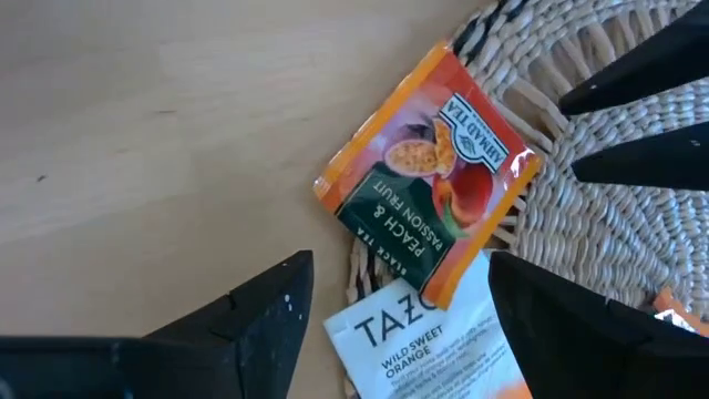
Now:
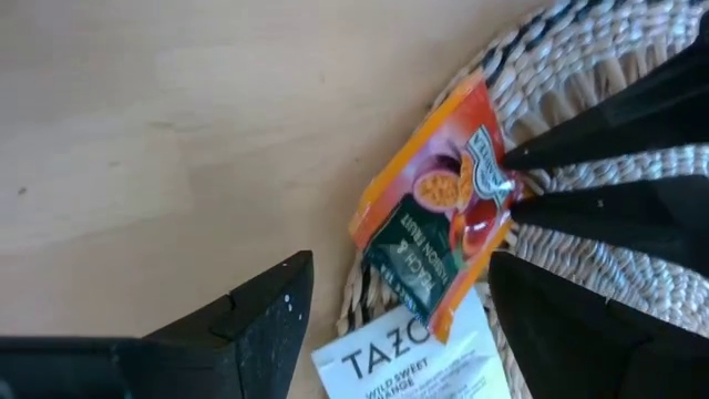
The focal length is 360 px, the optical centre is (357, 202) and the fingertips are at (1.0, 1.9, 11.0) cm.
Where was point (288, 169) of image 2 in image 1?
[283, 149]
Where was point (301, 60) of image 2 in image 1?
[291, 46]
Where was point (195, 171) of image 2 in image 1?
[197, 154]
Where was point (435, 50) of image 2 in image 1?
[420, 28]
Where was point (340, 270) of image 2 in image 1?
[345, 241]
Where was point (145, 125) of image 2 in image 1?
[148, 114]
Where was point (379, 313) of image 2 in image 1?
[387, 281]
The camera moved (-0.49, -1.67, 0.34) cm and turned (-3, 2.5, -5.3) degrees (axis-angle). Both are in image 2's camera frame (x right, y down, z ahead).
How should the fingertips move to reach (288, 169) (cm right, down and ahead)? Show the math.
Same point in image 1: (283, 149)
Lens distortion: small
Without the rotation = (283, 149) rotated by (3, -2.5, 5.3) degrees = (272, 121)
Shift in y = 121 - 169 = -48 px
Pixels from centre = 121 - 202 = -81 px
Depth = (focal length · move down - pixels from centre · move ahead) / shift = (360 · (-1.67) - (-81) · 0.34) / (-48) = (-601.2 - (-27.54)) / (-48) = -573.66 / (-48) = 12.0 cm
Right of the camera = (x - centre x) · depth / focal length = (288 - 357) · 12.0 / 360 = -2.3 cm
Down from the camera = (y - centre y) · depth / focal length = (169 - 202) · 12.0 / 360 = -1.1 cm
From the fingertips = (right, down, depth) - fingertips = (-2.3, -1.1, 12.0) - (1.0, 1.9, 11.0) = (-3.3, -3.0, 1.0) cm
Between the fingers? no
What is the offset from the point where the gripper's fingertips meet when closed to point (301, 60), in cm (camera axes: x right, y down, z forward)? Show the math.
Same point in image 1: (291, 46)
Lens distortion: small
Without the rotation = (291, 46) rotated by (3, -2.5, 5.3) degrees = (289, 15)
Shift in y = 15 - 60 = -45 px
Pixels from centre = 15 - 202 = -187 px
Depth = (focal length · move down - pixels from centre · move ahead) / shift = (360 · (-1.67) - (-187) · 0.34) / (-45) = (-601.2 - (-63.58)) / (-45) = -537.62 / (-45) = 11.9 cm
Right of the camera = (x - centre x) · depth / focal length = (301 - 357) · 11.9 / 360 = -1.9 cm
Down from the camera = (y - centre y) · depth / focal length = (60 - 202) · 11.9 / 360 = -4.7 cm
From the fingertips = (right, down, depth) - fingertips = (-1.9, -4.7, 11.9) - (1.0, 1.9, 11.0) = (-2.9, -6.6, 0.9) cm
Between the fingers? no
